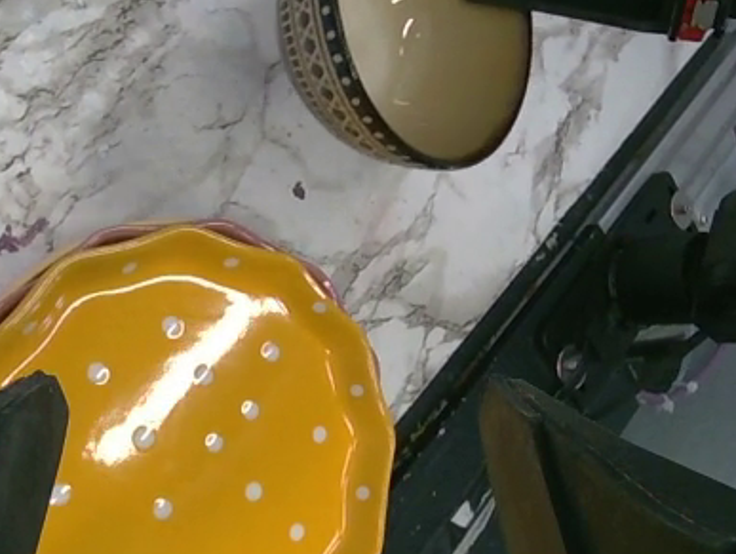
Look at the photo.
Tell me how far into the scene pixel column 638, row 471 sits, measured from the camera. Answer: 3.8 inches
Is pixel column 23, row 267 more in the foreground than pixel column 514, row 419? Answer yes or no. Answer: no
What is the Euclidean distance between pixel column 293, row 126 and pixel column 23, row 267? Answer: 6.3 inches
Determine whether pixel column 293, row 126 or pixel column 134, row 149 is closer to the camera. Answer: pixel column 134, row 149
Now find how far pixel column 134, row 149 is from pixel column 579, row 358. Answer: 13.1 inches
Compare the depth of pixel column 698, row 35 and pixel column 579, row 358; which is closer to the camera? Answer: pixel column 698, row 35
